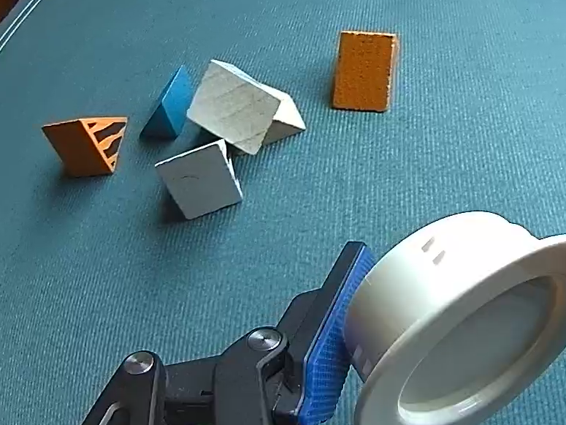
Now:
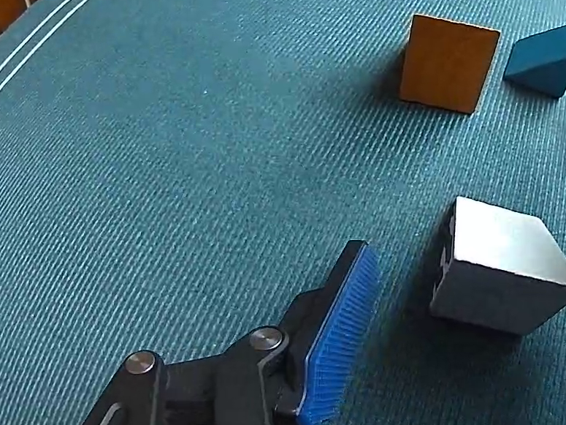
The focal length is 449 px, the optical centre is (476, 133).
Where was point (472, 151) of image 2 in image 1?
[107, 202]
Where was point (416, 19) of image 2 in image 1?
[47, 129]
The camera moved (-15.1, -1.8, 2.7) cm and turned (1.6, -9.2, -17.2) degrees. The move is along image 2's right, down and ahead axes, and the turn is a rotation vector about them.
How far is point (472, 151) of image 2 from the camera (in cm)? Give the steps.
In image 1: (107, 202)
Lens distortion: too large to triangulate
Depth by eye ≈ 16.1 cm
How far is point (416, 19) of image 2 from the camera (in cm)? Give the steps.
In image 1: (47, 129)
Lens distortion: too large to triangulate
Depth by eye ≈ 14.2 cm
